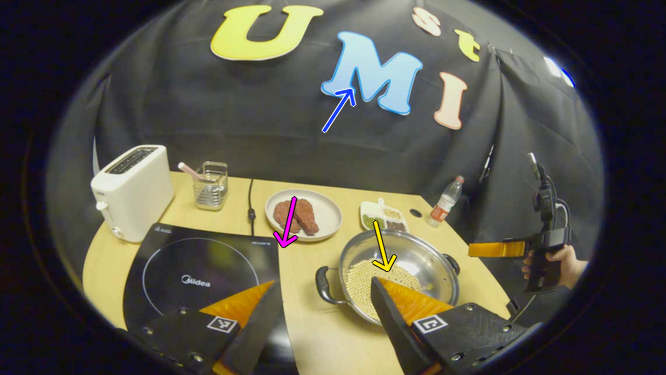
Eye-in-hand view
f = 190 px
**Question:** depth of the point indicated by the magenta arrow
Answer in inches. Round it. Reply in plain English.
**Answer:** The point indicated by the magenta arrow has a depth from the camera of 15 inches.

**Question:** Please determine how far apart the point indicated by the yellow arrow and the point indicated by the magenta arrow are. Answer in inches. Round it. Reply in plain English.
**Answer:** Measured point to point, the point indicated by the yellow arrow and the point indicated by the magenta arrow are 10 inches apart.

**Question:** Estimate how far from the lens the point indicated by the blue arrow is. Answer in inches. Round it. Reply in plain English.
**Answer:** The point indicated by the blue arrow is at a depth of 20 inches.

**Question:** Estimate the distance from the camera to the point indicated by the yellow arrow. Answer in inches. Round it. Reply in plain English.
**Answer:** The distance from the camera to the point indicated by the yellow arrow is 15 inches.

